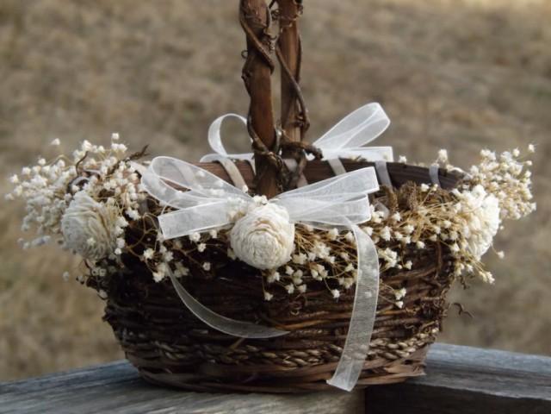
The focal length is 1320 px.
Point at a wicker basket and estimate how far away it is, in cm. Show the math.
Position in the image: (303, 314)
Opposite edges: (117, 337), (445, 304)
Apparent size = √((445 − 117)² + (337 − 304)²) = 330 px
Real size ≈ 19.6 cm
Distance from the camera = focal length × real size / apparent size = 1320 × 19.6 / 330 = 78.4 cm
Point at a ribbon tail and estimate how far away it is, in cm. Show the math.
Position in the image: (360, 316)
Opposite edges: (348, 390), (370, 238)
Apparent size = √((370 − 348)² + (390 − 238)²) = 154 px
Real size ≈ 8.9 cm
Distance from the camera = focal length × real size / apparent size = 1320 × 8.9 / 154 = 76.3 cm
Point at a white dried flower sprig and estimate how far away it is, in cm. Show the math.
Position in the image: (80, 198)
Opposite edges: (8, 198), (144, 197)
Apparent size = √((144 − 8)² + (198 − 197)²) = 136 px
Real size ≈ 8.2 cm
Distance from the camera = focal length × real size / apparent size = 1320 × 8.2 / 136 = 79.6 cm
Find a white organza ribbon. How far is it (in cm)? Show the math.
Position in the image: (301, 207)
Opposite edges: (148, 169), (377, 295)
Apparent size = √((377 − 148)² + (295 − 169)²) = 261 px
Real size ≈ 15.2 cm
Distance from the camera = focal length × real size / apparent size = 1320 × 15.2 / 261 = 76.9 cm
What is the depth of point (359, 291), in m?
0.76
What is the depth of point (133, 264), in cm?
78.1
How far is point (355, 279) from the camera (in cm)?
76.0
